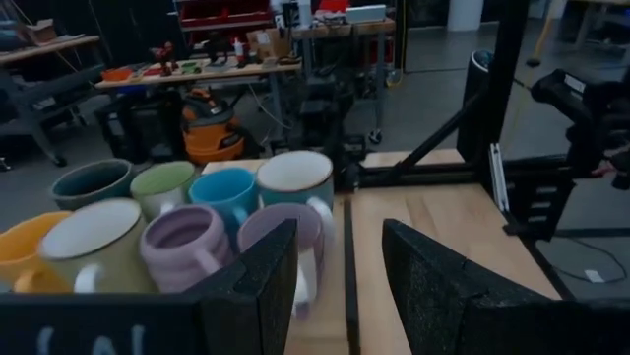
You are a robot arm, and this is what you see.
- pixel (194,111) depth value: 267 cm
- distance from camera to pixel (278,66): 284 cm
- depth at pixel (424,88): 435 cm
- depth at pixel (597,271): 157 cm
